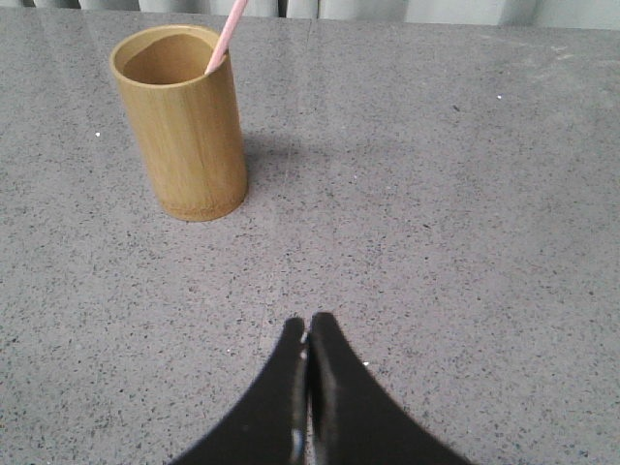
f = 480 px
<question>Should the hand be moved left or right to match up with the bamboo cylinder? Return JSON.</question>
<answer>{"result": "left"}</answer>
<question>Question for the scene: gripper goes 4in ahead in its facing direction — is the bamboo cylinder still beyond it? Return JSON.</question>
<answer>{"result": true}</answer>
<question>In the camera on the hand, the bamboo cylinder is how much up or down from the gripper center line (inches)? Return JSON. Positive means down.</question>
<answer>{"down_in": -1.2}</answer>
